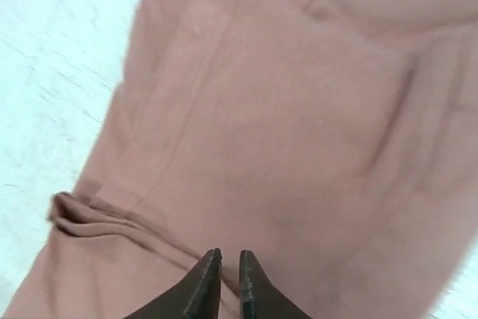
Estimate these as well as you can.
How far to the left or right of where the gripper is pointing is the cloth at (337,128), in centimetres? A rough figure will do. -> right 6 cm
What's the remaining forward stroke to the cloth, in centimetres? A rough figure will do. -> approximately 9 cm
